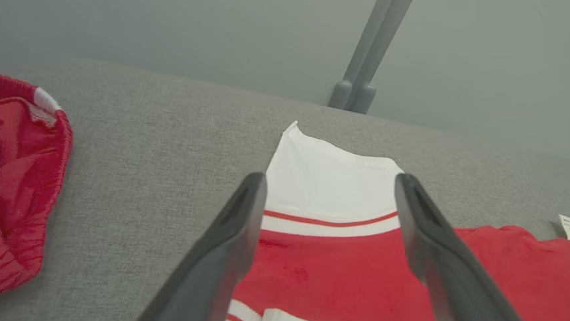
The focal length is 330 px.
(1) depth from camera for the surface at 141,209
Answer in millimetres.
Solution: 214 millimetres
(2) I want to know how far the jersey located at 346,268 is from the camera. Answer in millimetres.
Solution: 218 millimetres
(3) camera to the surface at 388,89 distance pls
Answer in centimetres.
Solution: 68.2 centimetres
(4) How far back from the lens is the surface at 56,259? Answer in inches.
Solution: 7.2 inches
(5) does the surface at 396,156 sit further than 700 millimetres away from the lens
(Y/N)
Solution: N
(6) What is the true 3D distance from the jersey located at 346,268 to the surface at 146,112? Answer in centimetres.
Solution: 20.5 centimetres
